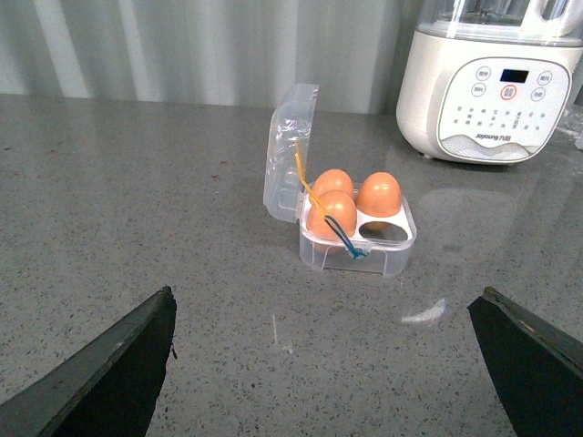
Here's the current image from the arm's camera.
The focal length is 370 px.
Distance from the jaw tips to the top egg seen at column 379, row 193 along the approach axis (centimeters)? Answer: ~22.2 cm
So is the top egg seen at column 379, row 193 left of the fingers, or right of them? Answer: right
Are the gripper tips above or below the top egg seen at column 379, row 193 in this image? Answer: below
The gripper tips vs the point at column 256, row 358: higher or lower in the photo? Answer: higher
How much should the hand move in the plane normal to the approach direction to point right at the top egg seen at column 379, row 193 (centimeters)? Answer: right 7.2 cm and down 7.1 cm
